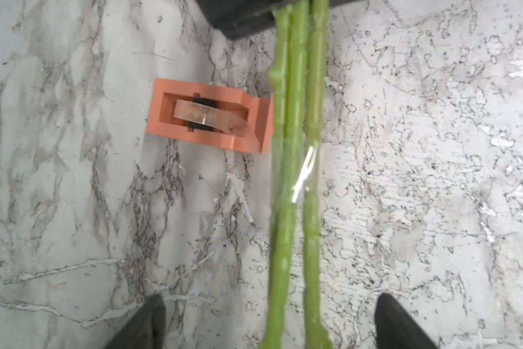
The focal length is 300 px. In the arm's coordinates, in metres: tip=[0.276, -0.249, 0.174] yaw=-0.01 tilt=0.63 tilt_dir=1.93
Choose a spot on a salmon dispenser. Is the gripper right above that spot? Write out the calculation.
Salmon dispenser: pixel (165, 118)
Where the gripper would land: (314, 226)
Error right in the picture ≈ -0.107 m
Error up in the picture ≈ 0.082 m
Picture right, in the arm's axes = (cos(yaw), sin(yaw)) = (cos(-0.01), sin(-0.01)) = (1.000, -0.010)
Picture up, in the arm's axes = (-sin(yaw), cos(yaw)) = (0.010, 1.000)
Move = error right × picture right + error up × picture up = -0.107 × (1.000, -0.010) + 0.082 × (0.010, 1.000) = (-0.106, 0.083) m
New position = tip + move = (0.276, -0.249) + (-0.106, 0.083) = (0.170, -0.166) m
Length of the move = √((-0.106)² + 0.083²) = 0.135 m
Lined up (within 0.02 m)? 0.135 ≥ 0.02, so no
